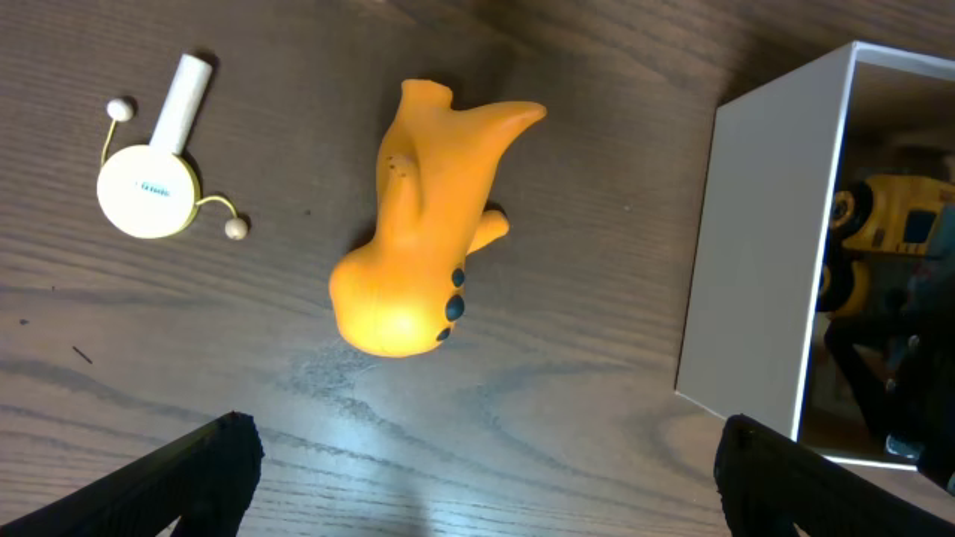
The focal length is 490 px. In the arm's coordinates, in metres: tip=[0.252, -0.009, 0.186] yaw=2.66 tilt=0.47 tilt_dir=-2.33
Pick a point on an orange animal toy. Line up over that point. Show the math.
Orange animal toy: pixel (396, 290)
Where the gripper would land: (438, 336)
Error right in the image: about -0.020 m
Error up in the image: about 0.022 m
Image right, in the arm's axes = (cos(yaw), sin(yaw)) = (cos(2.66), sin(2.66)) = (-0.886, 0.463)
Image up, in the arm's axes = (-sin(yaw), cos(yaw)) = (-0.463, -0.886)
Move = error right * image right + error up * image up = -0.020 * (-0.886, 0.463) + 0.022 * (-0.463, -0.886) = (0.008, -0.029) m
Goal = tip + move = (0.252, -0.009) + (0.008, -0.029) = (0.260, -0.038) m
Distance to move = sqrt(0.008^2 + (-0.029)^2) = 0.030 m
Lined up before moving (within 0.02 m)? 0.030 >= 0.02, so no
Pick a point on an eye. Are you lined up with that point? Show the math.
Eye: pixel (455, 305)
Where the gripper would land: (438, 336)
Error right in the image: about 0.009 m
Error up in the image: about 0.016 m
Image right, in the arm's axes = (cos(yaw), sin(yaw)) = (cos(2.66), sin(2.66)) = (-0.886, 0.463)
Image up, in the arm's axes = (-sin(yaw), cos(yaw)) = (-0.463, -0.886)
Move = error right * image right + error up * image up = 0.009 * (-0.886, 0.463) + 0.016 * (-0.463, -0.886) = (-0.015, -0.010) m
Goal = tip + move = (0.252, -0.009) + (-0.015, -0.010) = (0.237, -0.019) m
Distance to move = sqrt((-0.015)^2 + (-0.010)^2) = 0.018 m
Lined up (within 0.02 m)? 0.018 < 0.02, so yes
